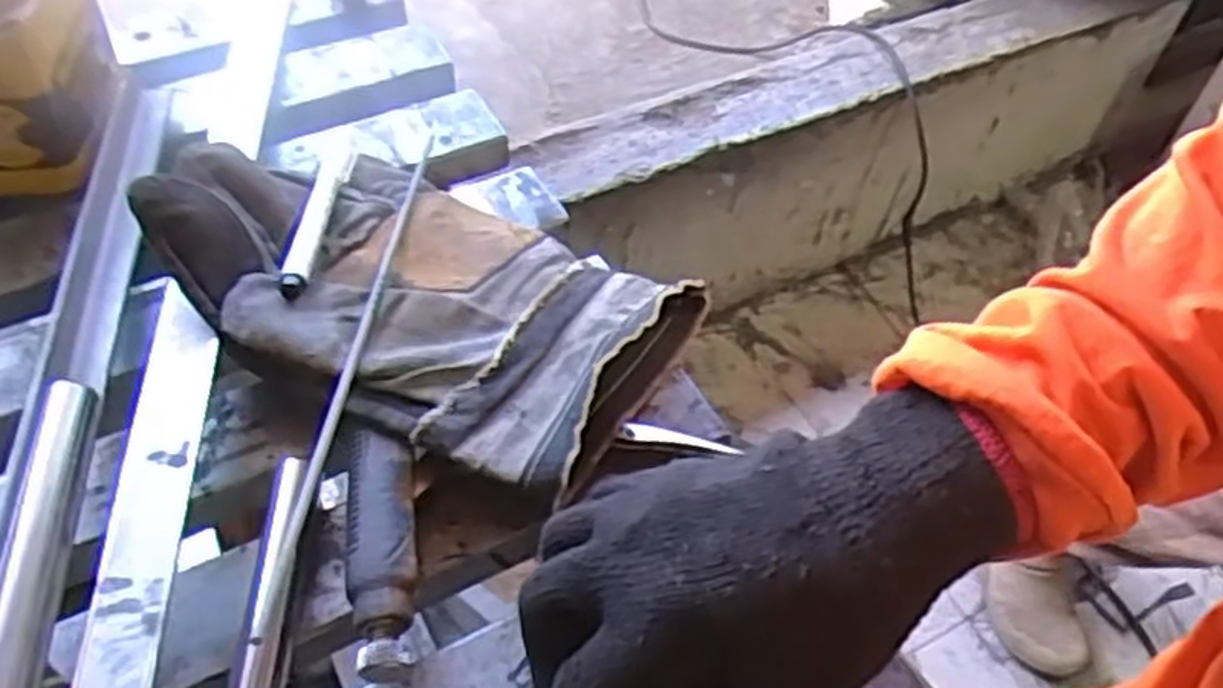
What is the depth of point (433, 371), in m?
0.414
